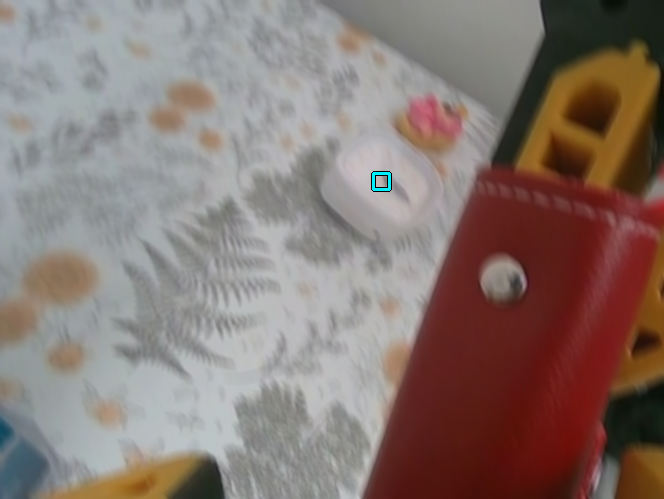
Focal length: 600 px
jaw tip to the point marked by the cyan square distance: 42.5 cm
